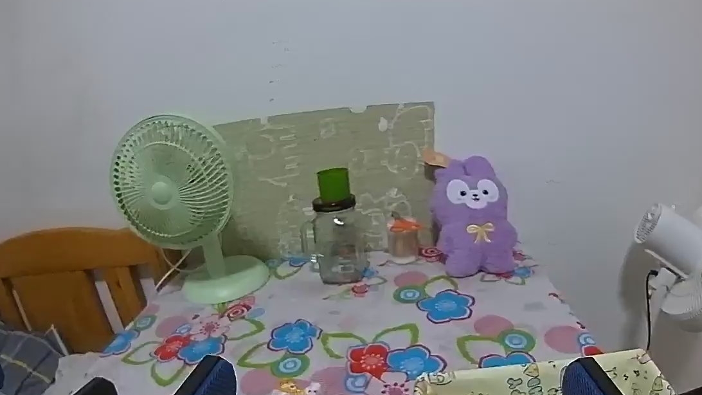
Which way, right or left in the image, would the green desk fan be shoved if the purple plush bunny were pushed straight into it? -> Left.
Pulling the green desk fan to centre it in the picture: is the leading edge its left or right side? -> Right.
To touch the purple plush bunny and then the green cap seen at (335, 185), should the gripper travel to the left or right? -> Left.
